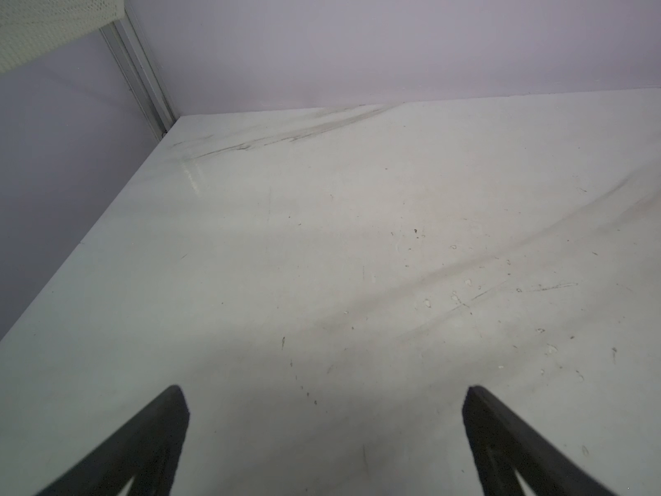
- Along the viewing direction, how far away is the point at (583, 358) (millimeters)? Answer in JSON.
- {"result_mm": 157}
- I want the one farther from the camera, the point at (143, 84) or the point at (163, 468). Answer in JSON.
- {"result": "point at (143, 84)"}
- How far from the point at (583, 358) is the point at (231, 78) (millimeters)? Answer in JSON.
- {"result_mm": 466}
- Which is at a greater distance from the camera, the point at (231, 78) or the point at (348, 333)? Answer in JSON.
- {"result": "point at (231, 78)"}
